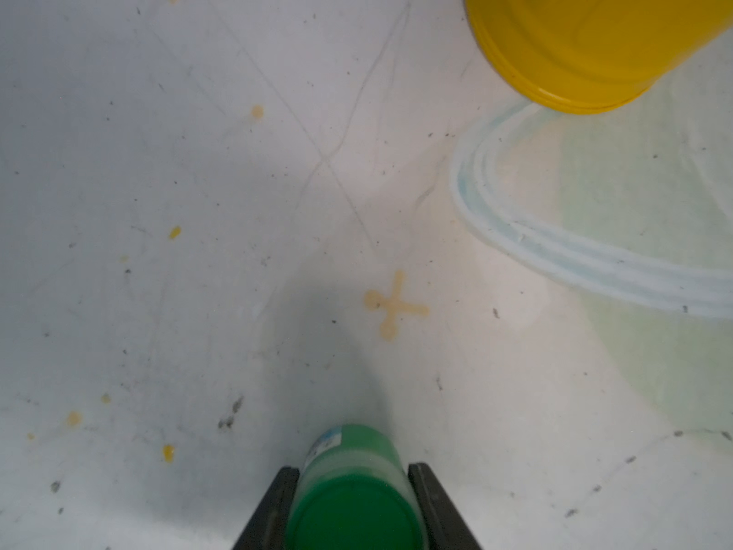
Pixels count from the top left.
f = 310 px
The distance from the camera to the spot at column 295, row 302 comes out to 10.8 centimetres.
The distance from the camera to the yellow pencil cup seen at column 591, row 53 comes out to 10.1 centimetres.
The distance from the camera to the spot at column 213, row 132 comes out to 11.2 centimetres.
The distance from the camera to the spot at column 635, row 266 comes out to 12.9 centimetres.
